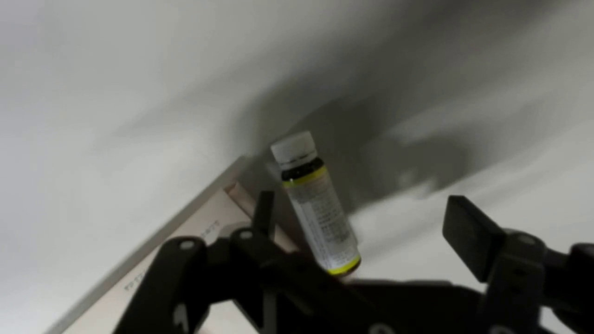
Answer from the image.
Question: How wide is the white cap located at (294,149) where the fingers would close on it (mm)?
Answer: 21 millimeters

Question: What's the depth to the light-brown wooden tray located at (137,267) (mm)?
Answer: 200 millimeters

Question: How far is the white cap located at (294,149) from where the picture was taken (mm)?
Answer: 165 millimeters

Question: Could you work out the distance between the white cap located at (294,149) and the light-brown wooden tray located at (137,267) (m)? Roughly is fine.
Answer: 0.12 meters

